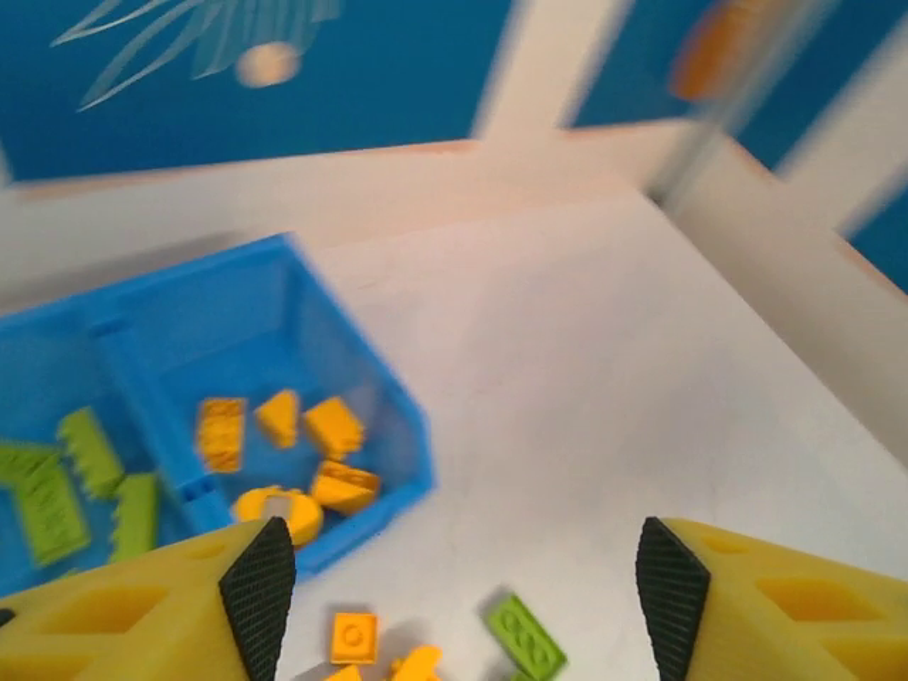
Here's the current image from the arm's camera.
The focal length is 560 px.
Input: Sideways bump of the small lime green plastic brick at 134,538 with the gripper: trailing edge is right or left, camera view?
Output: right
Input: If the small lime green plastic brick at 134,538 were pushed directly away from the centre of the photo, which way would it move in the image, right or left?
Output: left
